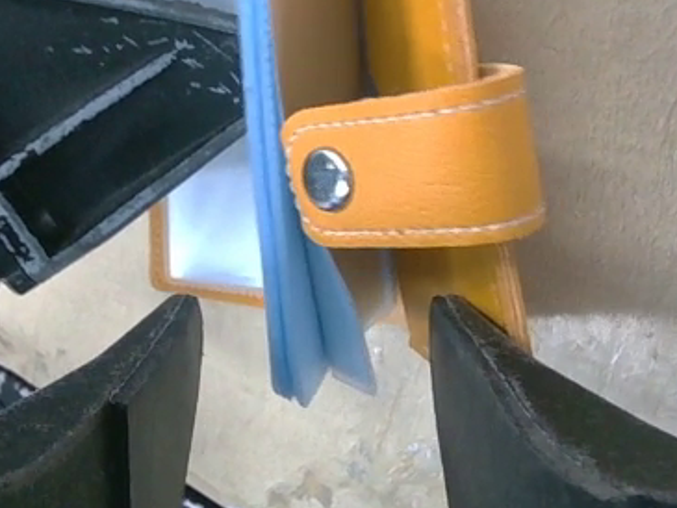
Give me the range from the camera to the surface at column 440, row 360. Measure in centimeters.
13.7 cm
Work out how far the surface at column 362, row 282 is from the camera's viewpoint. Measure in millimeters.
143 mm
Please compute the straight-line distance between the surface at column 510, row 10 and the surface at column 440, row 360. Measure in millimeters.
77 mm
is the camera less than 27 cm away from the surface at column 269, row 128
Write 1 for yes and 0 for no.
1
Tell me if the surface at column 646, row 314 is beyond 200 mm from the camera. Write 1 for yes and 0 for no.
0
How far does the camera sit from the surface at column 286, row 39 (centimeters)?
12.8 cm
